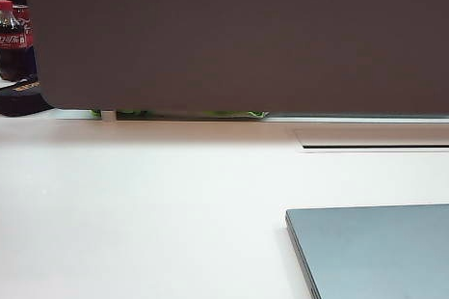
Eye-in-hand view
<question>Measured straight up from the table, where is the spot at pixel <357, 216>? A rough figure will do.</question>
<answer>0.02 m</answer>
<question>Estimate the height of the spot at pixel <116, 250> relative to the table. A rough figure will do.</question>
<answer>0.00 m</answer>
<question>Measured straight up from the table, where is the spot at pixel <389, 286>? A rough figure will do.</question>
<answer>0.02 m</answer>
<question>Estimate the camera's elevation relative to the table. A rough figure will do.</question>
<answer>0.26 m</answer>
